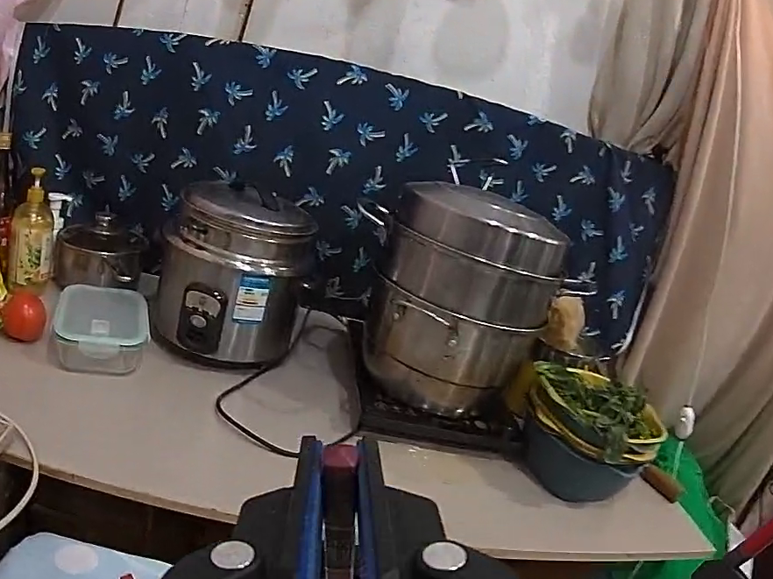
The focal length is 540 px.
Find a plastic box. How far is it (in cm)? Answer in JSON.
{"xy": [101, 328], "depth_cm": 72.8}
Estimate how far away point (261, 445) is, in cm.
69.9
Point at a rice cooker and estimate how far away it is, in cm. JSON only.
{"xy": [233, 285], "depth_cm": 78.8}
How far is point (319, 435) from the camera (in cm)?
75.6
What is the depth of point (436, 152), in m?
1.014
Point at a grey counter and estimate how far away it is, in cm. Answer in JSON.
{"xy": [162, 416], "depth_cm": 69.4}
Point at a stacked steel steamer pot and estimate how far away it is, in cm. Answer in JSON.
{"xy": [461, 302], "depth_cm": 73.4}
